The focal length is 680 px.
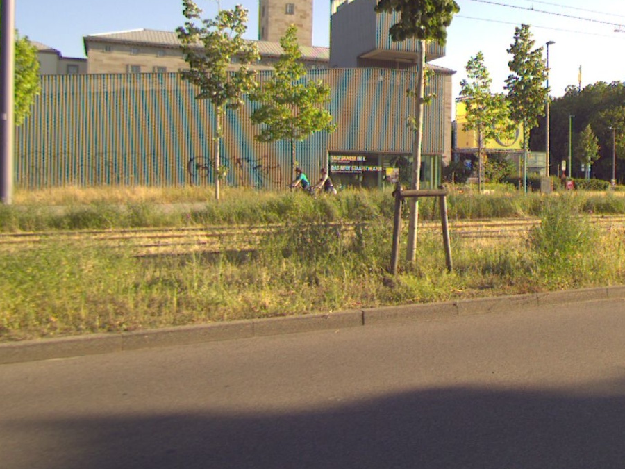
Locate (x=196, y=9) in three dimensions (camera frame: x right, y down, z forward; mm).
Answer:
(-2918, -5561, 18052)

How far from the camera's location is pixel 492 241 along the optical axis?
10777 millimetres

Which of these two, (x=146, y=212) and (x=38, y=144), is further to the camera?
(x=38, y=144)

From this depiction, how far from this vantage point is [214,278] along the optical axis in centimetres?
784

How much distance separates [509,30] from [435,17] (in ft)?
50.8

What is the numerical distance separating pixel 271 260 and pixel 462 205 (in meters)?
10.9

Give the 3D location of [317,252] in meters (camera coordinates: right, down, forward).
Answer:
(0.09, 0.24, 9.82)

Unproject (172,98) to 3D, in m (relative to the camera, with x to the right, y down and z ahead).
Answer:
(-7.19, -6.94, 37.68)

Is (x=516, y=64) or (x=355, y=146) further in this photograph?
(x=355, y=146)

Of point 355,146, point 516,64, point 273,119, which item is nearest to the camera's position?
point 516,64

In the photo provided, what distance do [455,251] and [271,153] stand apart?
101 ft

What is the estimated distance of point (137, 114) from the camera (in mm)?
37314

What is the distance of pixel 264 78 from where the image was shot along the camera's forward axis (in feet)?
127

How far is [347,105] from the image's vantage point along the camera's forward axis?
40193 millimetres

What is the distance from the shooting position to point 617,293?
7.40 metres

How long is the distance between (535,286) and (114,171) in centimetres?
3268

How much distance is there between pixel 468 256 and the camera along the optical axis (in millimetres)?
8741

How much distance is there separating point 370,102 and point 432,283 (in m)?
34.6

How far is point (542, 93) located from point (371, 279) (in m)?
15.7

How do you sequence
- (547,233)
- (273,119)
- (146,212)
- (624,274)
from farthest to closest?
(273,119)
(146,212)
(547,233)
(624,274)

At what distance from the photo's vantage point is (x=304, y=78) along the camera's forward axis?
129ft

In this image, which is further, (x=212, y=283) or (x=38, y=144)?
(x=38, y=144)

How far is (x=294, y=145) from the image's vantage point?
130ft
